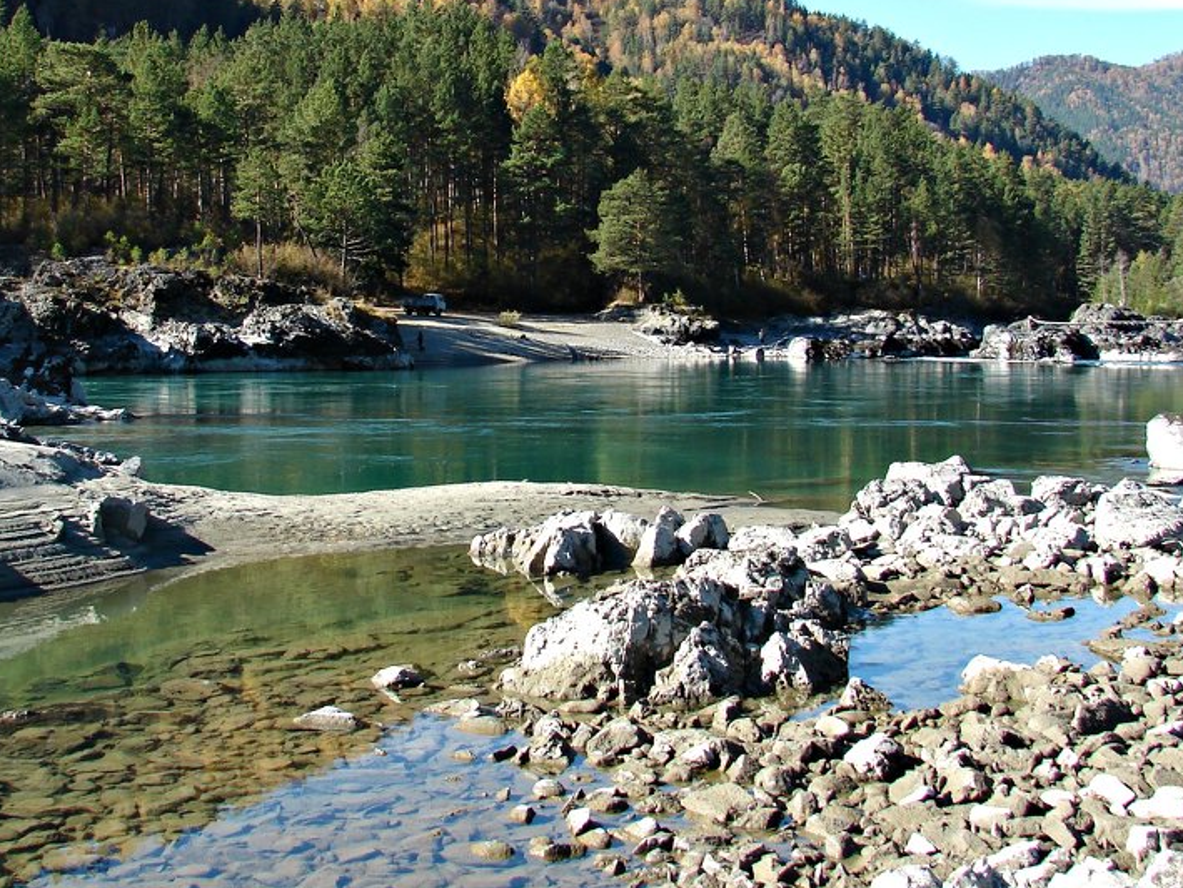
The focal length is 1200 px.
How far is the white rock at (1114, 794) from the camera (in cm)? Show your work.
Edge pixels: (1092, 777), (1130, 806)
Real span ≈ 33.2 cm
Span in pixels = sqrt((1130 - 1092)^2 + (806 - 777)^2) = 48 px
Distance = focal length * real span / span in pixels = 1200 * 33.2 / 48 = 830.0 cm
